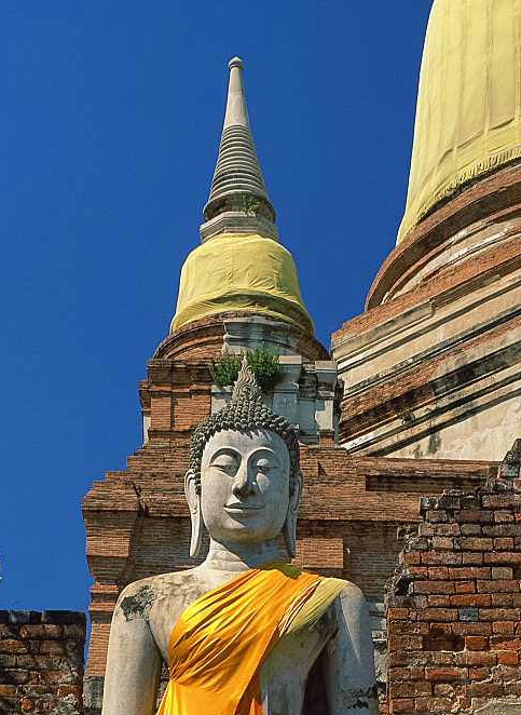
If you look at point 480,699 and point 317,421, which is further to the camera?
point 317,421

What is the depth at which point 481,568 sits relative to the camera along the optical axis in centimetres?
644

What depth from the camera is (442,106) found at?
76.1 feet

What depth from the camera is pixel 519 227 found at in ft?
63.6

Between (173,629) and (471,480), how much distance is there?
7.81m

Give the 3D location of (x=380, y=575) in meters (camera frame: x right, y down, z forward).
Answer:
(1.19, 2.16, 14.56)

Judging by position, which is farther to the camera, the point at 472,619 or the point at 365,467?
the point at 365,467

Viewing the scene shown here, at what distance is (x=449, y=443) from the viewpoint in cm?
1685

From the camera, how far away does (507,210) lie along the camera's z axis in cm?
1979

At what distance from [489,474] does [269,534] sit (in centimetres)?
685

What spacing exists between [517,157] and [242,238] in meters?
4.19

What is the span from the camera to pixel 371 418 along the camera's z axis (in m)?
17.7

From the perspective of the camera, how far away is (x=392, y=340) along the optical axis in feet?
62.0

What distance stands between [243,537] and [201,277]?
13573mm

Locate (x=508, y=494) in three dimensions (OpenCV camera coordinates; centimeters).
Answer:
(112, 61, 660)

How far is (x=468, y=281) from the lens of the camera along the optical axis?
18.3m

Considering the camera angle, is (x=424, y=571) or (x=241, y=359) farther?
(x=241, y=359)

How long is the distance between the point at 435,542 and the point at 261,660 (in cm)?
121

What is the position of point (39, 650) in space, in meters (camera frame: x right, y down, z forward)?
(-0.93, 1.24, 6.21)

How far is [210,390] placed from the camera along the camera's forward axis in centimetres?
1670

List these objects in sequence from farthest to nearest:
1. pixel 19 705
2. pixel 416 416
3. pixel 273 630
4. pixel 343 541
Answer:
pixel 416 416
pixel 343 541
pixel 273 630
pixel 19 705

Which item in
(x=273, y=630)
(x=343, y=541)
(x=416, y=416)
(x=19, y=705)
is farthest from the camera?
(x=416, y=416)

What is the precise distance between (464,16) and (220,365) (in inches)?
401
